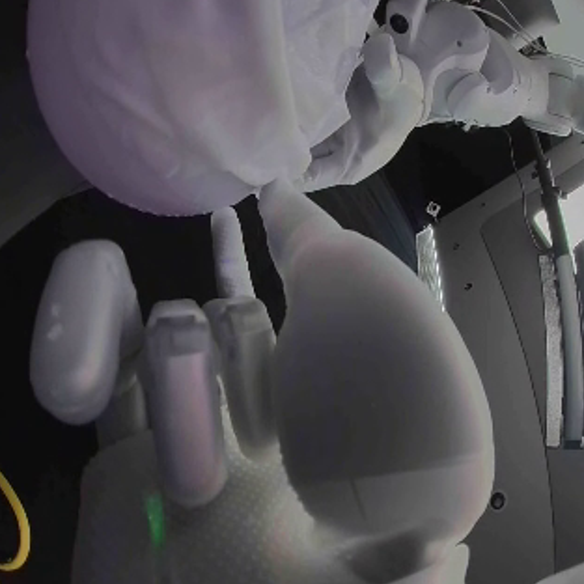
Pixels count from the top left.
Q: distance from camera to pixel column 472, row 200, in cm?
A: 246.1 centimetres
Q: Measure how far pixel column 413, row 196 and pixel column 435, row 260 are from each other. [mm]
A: 681 millimetres
